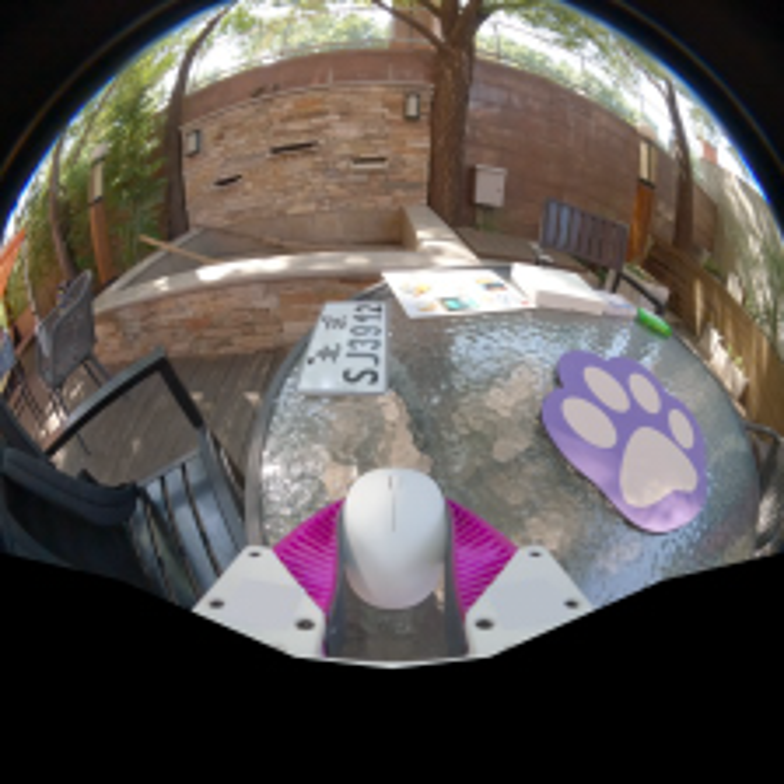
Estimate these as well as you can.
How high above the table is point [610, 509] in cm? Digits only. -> 0.0
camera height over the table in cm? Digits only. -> 19.7
